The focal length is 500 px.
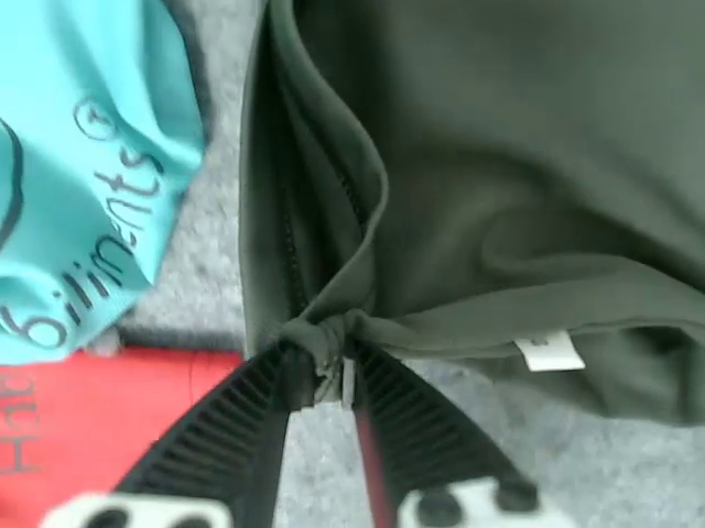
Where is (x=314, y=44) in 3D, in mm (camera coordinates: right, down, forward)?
(-7, -58, 136)

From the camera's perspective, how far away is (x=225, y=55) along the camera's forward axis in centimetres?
14.2

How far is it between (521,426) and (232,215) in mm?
148

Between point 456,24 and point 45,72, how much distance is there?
11.0 centimetres

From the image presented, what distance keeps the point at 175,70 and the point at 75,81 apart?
2.6 centimetres

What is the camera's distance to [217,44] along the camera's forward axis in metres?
0.14

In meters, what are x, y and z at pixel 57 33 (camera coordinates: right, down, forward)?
(-0.071, -0.057, 0.125)

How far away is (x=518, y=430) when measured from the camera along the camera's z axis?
8.47 inches

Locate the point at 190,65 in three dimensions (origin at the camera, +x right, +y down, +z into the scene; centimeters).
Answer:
(-4.3, -5.5, 14.3)

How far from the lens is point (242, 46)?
14.1 cm

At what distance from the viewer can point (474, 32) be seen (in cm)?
13.9

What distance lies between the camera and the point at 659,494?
0.24m

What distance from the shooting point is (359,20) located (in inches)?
5.34

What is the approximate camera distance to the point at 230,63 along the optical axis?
143 mm

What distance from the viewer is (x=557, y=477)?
0.766 feet
